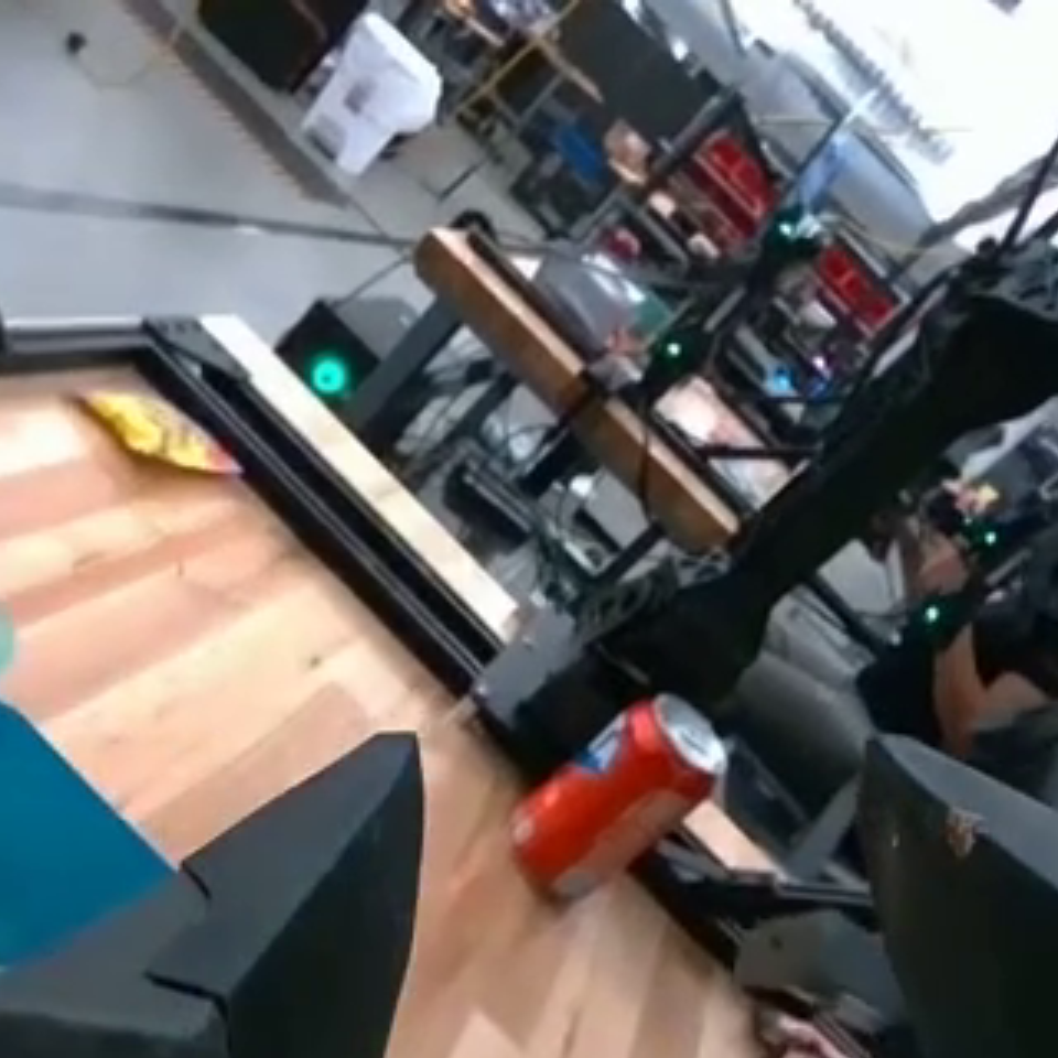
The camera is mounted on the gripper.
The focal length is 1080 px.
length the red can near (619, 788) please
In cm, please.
13.5 centimetres
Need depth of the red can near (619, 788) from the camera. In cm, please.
57.9 centimetres
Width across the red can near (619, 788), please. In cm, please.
6.2 centimetres
